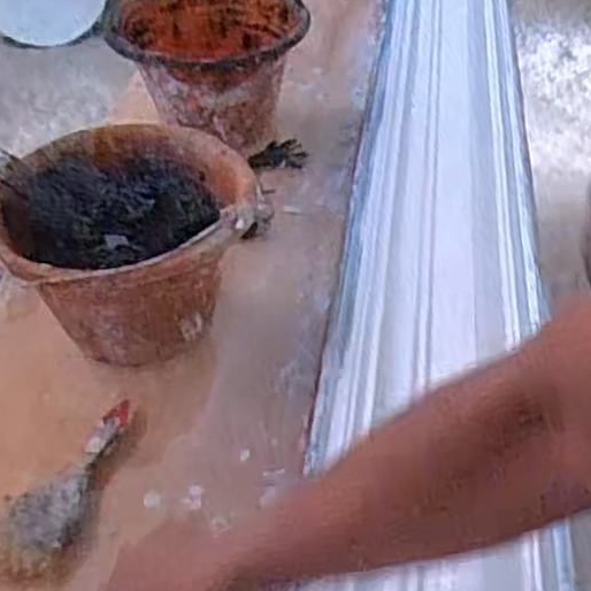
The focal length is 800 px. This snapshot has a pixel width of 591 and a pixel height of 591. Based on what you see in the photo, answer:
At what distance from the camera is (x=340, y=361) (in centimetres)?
72.5

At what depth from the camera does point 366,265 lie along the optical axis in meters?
0.818

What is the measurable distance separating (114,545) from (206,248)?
255 millimetres

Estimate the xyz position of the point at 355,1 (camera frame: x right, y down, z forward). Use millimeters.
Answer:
(108, -527, 1401)

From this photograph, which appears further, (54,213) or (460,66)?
(460,66)

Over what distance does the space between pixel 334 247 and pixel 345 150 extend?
0.695 ft

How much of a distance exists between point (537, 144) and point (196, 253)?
2090mm

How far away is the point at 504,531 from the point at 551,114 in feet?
8.378

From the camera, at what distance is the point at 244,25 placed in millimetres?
1105

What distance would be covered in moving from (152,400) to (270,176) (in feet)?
1.211

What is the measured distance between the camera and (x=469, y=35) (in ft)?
3.978

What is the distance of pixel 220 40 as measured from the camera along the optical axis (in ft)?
3.569

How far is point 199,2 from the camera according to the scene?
1.099 metres

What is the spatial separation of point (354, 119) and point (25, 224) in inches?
22.49

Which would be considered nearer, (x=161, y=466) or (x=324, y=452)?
(x=324, y=452)

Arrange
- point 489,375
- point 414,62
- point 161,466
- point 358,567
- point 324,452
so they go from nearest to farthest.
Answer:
point 489,375
point 358,567
point 324,452
point 161,466
point 414,62

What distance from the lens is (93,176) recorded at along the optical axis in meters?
0.786

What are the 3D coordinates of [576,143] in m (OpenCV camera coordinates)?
(0.919, -0.498, 2.540)

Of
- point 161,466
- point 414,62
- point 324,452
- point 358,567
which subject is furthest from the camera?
point 414,62

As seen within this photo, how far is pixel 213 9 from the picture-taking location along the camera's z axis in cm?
110.1

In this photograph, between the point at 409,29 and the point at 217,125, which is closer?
the point at 217,125

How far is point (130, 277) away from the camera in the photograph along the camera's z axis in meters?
0.680

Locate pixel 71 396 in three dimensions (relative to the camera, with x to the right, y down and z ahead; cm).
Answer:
(-21.5, 9.6, 78.4)
